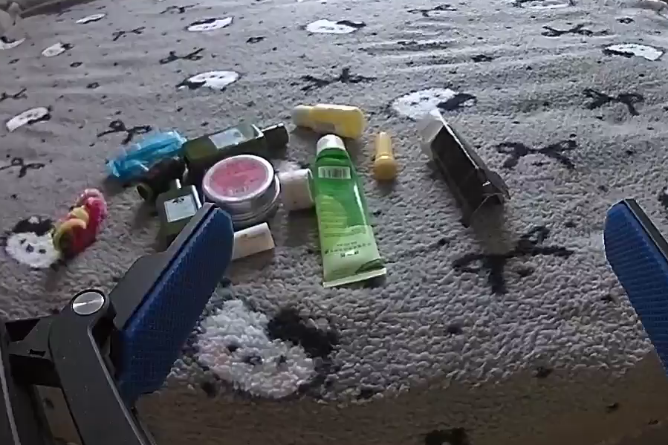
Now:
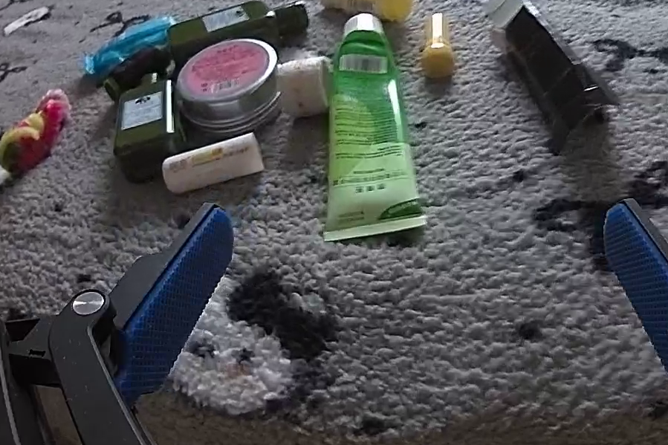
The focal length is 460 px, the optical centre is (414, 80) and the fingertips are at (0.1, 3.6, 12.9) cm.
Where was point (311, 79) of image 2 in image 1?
[301, 185]
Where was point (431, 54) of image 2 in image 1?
[380, 163]
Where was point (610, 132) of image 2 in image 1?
[504, 210]
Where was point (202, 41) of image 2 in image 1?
[214, 157]
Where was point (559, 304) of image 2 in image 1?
[471, 313]
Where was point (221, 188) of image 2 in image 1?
[246, 259]
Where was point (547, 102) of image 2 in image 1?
[459, 193]
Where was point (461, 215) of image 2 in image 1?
[407, 267]
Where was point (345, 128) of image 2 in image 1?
[327, 217]
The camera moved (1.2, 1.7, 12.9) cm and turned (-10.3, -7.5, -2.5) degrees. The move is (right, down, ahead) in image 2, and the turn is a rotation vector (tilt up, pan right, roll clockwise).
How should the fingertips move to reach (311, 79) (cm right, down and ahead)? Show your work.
Match in image 1: (301, 185)
Lens distortion: too large to triangulate
Depth ≈ 25.1 cm
Right of the camera = (x − centre x) × depth ÷ focal length = (311 − 414) × 25.1 ÷ 460 = -5.6 cm
Down from the camera = (y − centre y) × depth ÷ focal length = (79 − 80) × 25.1 ÷ 460 = -0.1 cm
From the fingertips = (right, down, depth) − fingertips = (-5.6, -0.1, 25.1) − (0.1, 3.6, 12.9) = (-5.7, -3.7, 12.2) cm
Between the fingers? no
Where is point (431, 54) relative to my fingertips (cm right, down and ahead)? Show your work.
Match in image 1: (380, 163)
Lens distortion: too large to triangulate
Depth ≈ 28.7 cm
Right of the camera = (x − centre x) × depth ÷ focal length = (431 − 414) × 28.7 ÷ 460 = 1.1 cm
Down from the camera = (y − centre y) × depth ÷ focal length = (54 − 80) × 28.7 ÷ 460 = -1.6 cm
From the fingertips = (right, down, depth) − fingertips = (1.1, -1.6, 28.7) − (0.1, 3.6, 12.9) = (1.0, -5.2, 15.8) cm
Between the fingers? no
